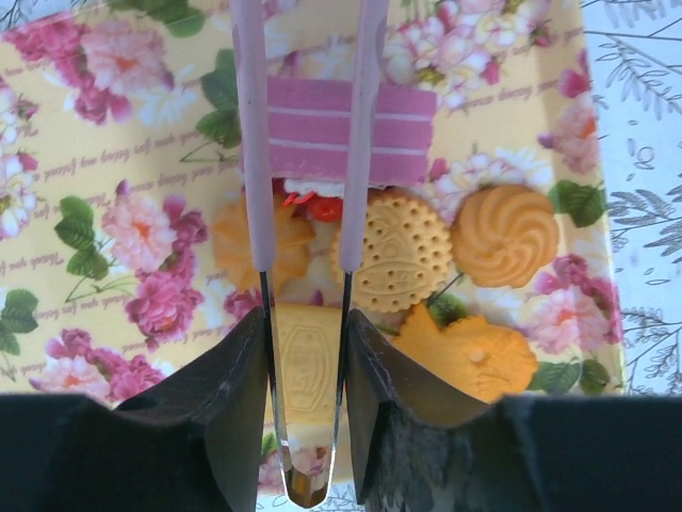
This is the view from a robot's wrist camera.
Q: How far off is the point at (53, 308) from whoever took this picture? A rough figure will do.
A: about 196 mm
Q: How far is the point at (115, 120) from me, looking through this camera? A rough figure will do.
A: about 177 mm
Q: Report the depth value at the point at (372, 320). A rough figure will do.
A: about 198 mm
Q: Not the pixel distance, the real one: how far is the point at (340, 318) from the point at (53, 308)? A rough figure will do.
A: about 128 mm
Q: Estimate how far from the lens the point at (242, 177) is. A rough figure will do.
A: about 183 mm
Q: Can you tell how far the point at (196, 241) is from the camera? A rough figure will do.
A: about 189 mm
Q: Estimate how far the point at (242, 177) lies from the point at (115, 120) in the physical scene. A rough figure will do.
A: about 55 mm
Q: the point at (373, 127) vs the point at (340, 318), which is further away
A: the point at (340, 318)
